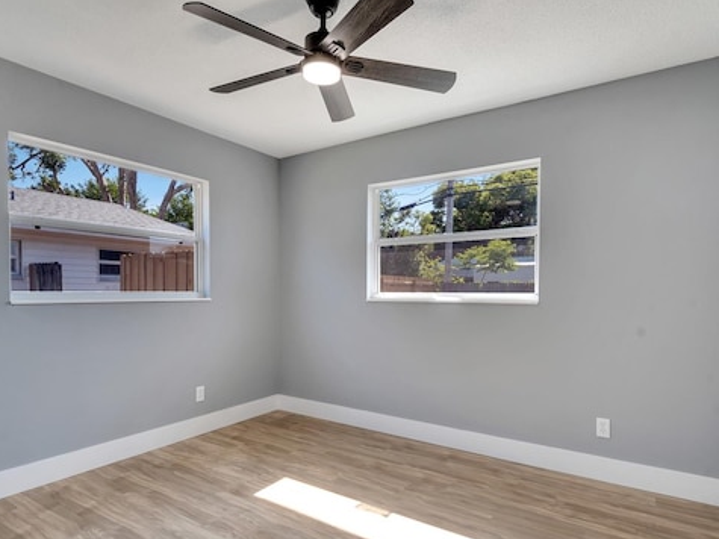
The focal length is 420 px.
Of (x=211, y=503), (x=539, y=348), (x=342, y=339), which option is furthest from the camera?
(x=342, y=339)

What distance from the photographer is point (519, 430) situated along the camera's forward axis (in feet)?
9.67

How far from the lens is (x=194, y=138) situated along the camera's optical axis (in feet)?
11.6

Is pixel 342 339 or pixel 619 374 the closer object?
pixel 619 374

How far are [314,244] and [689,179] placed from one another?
2852mm

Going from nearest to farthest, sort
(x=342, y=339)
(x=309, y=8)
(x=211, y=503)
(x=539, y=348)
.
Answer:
(x=309, y=8)
(x=211, y=503)
(x=539, y=348)
(x=342, y=339)

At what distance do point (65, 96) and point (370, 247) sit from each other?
2.43 meters

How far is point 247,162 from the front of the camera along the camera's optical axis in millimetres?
3997

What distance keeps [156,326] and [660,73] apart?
3.77 m

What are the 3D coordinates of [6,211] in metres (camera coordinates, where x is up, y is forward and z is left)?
(0.34, 2.47, 2.06)

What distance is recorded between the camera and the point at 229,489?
2537mm

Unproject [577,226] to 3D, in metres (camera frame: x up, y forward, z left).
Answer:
(0.28, 2.80, -1.43)

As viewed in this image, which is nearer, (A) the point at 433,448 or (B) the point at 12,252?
(B) the point at 12,252

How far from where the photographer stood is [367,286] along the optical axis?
3757mm

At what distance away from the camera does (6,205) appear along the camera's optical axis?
8.11ft

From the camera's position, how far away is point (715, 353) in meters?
2.38

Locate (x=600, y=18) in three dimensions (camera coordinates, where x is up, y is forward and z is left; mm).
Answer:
(1204, 2091, -1160)

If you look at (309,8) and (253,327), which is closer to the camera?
(309,8)

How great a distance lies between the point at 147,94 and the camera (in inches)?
115

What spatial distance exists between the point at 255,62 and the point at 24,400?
7.97ft

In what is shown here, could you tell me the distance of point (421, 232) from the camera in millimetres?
3578

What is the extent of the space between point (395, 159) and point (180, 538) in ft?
9.81

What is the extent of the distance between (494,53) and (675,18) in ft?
2.73
